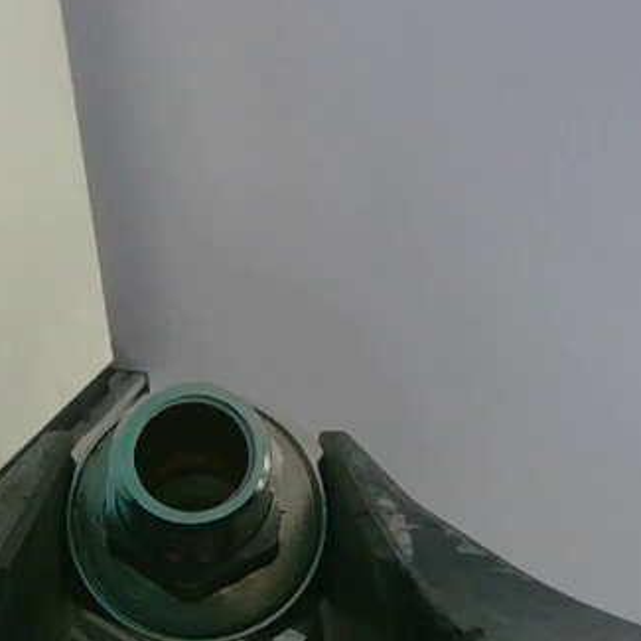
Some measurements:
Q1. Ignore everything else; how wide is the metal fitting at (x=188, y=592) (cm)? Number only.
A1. 3.6

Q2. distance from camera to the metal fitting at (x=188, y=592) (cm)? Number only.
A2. 11.9

